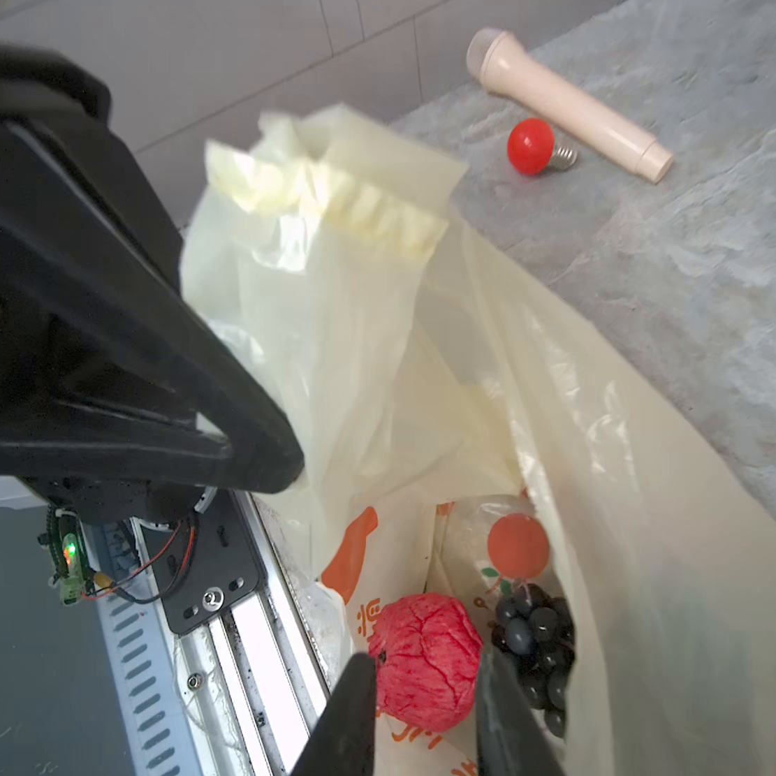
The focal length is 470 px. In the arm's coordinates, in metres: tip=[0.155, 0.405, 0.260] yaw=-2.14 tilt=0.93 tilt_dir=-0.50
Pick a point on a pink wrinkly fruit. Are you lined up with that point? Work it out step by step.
Pink wrinkly fruit: pixel (425, 693)
Going straight down, the gripper lands at: (454, 660)
Error right in the image ≈ -0.016 m
Error up in the image ≈ -0.014 m
Image right, in the arm's axes = (cos(yaw), sin(yaw)) = (cos(-2.14), sin(-2.14)) = (-0.539, -0.842)
Image up, in the arm's axes = (-sin(yaw), cos(yaw)) = (0.842, -0.539)
Move = error right * image right + error up * image up = -0.016 * (-0.539, -0.842) + (-0.014) * (0.842, -0.539) = (-0.003, 0.021) m
Goal = tip + move = (0.155, 0.405) + (-0.003, 0.021) = (0.152, 0.426) m
Distance to move = sqrt((-0.003)^2 + 0.021^2) = 0.021 m
Lined up (within 0.02 m)? 0.021 >= 0.02, so no
